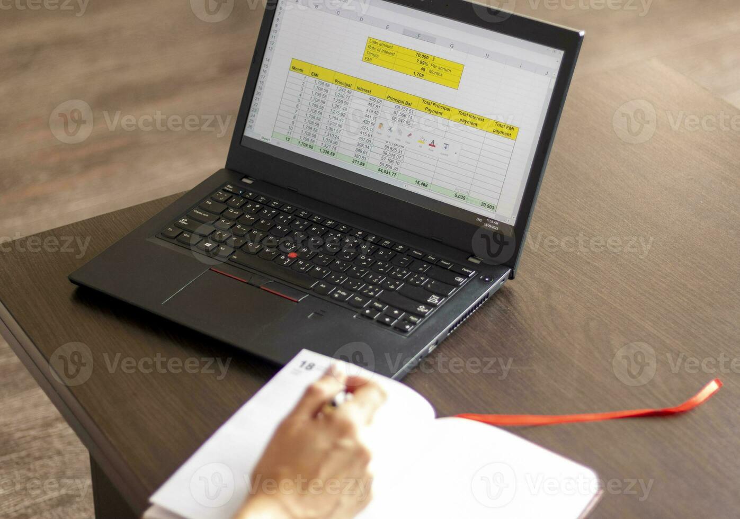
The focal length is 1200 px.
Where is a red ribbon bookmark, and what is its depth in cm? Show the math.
Location: (601, 416)
Edge pixels: (456, 416), (719, 390)
Size in the image = √((719 - 456)² + (416 - 390)²) = 264 px
Actual size ≈ 21.5 cm
Distance from the camera = focal length × actual size / size in the image = 1200 × 21.5 / 264 = 97.7 cm
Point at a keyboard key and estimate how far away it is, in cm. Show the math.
Location: (272, 269)
Edge pixels: (231, 255), (313, 285)
Size in the image = √((313 - 231)² + (285 - 255)²) = 87 px
Actual size ≈ 8.0 cm
Distance from the camera = focal length × actual size / size in the image = 1200 × 8.0 / 87 = 110.3 cm
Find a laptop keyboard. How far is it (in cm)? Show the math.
Location: (320, 257)
Edge pixels: (183, 215), (449, 297)
Size in the image = √((449 - 183)² + (297 - 215)²) = 278 px
Actual size ≈ 25.7 cm
Distance from the camera = focal length × actual size / size in the image = 1200 × 25.7 / 278 = 110.9 cm
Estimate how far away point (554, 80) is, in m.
1.073
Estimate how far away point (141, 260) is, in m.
1.101
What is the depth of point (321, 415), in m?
0.890
